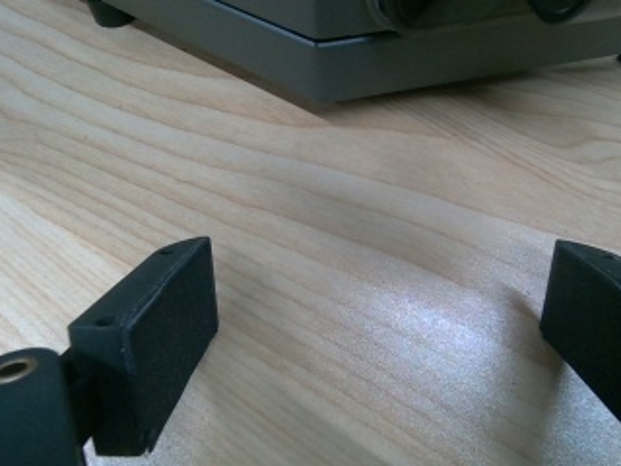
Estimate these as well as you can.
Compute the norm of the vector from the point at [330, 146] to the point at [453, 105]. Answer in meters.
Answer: 0.032 m
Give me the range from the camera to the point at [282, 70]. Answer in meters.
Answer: 0.089 m
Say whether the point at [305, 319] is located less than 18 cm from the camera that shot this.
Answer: yes
